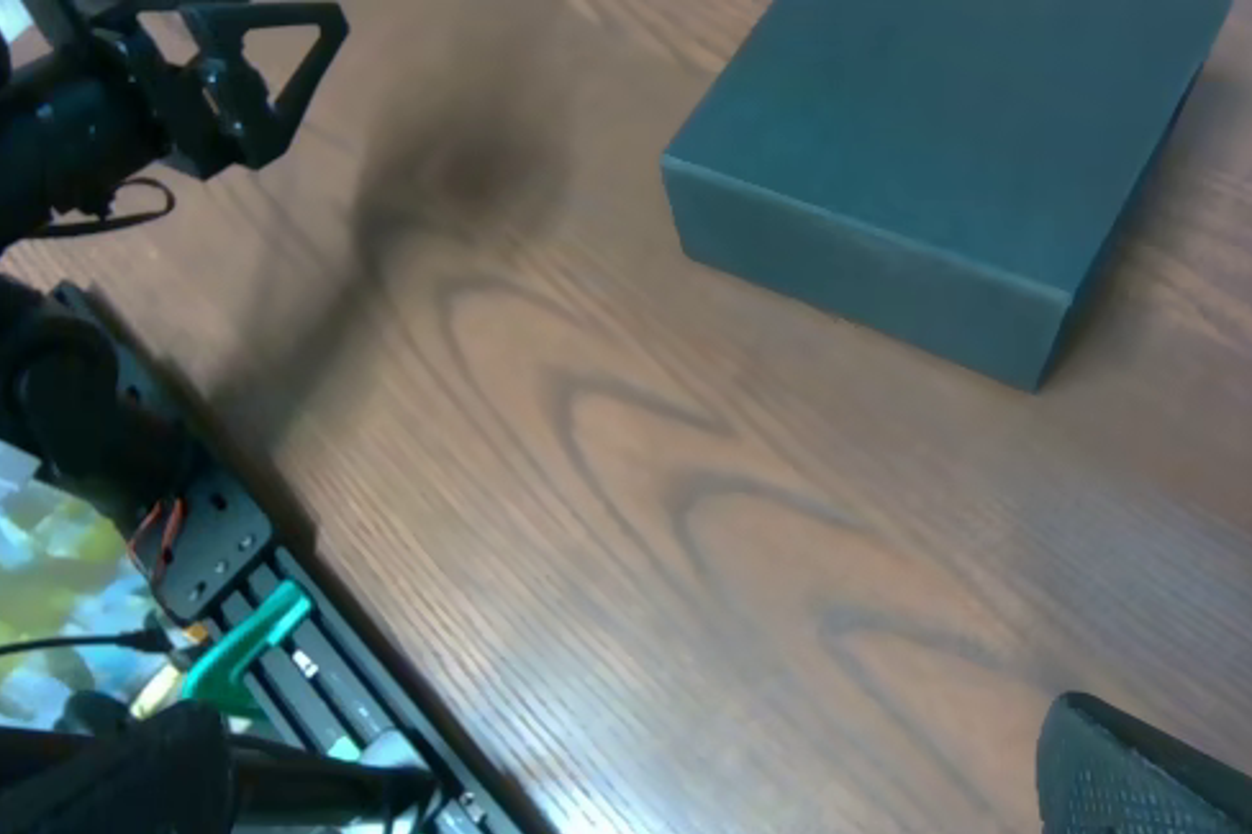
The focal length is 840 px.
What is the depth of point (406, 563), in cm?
45.0
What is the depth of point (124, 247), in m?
0.610
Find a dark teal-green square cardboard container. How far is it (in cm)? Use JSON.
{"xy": [912, 152], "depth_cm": 37.3}
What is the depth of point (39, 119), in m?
0.334
